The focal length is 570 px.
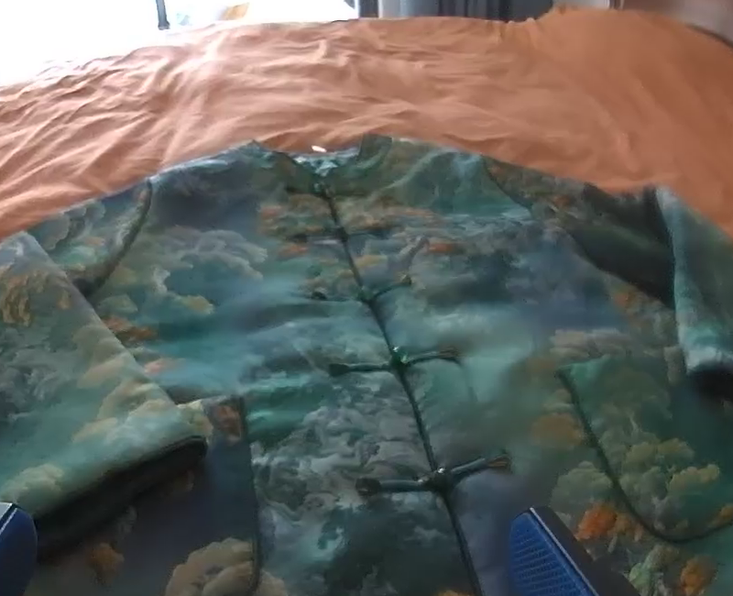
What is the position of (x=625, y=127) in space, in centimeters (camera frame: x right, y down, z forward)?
(45.2, -29.3, 86.5)

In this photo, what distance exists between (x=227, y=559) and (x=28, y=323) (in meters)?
0.212

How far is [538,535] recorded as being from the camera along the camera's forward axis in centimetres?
10.0

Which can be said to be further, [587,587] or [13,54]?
[13,54]

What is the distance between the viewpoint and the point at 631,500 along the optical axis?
0.850ft

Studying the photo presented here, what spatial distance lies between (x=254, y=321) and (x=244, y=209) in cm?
15.9

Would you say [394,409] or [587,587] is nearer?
[587,587]

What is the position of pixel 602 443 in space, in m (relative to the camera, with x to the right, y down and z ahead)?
(0.135, 0.077, 0.290)

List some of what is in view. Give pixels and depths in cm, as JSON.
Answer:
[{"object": "green patterned jacket", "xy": [321, 402], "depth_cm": 30.8}]

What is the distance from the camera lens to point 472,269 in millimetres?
430

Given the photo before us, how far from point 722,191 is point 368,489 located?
71.7cm

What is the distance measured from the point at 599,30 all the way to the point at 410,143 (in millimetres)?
1006

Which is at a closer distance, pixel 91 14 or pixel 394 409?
pixel 394 409

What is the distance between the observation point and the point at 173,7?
7.782ft

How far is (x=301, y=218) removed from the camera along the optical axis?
1.623 feet

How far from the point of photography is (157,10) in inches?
89.09

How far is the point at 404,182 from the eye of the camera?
0.567 m

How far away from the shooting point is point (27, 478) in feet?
0.709
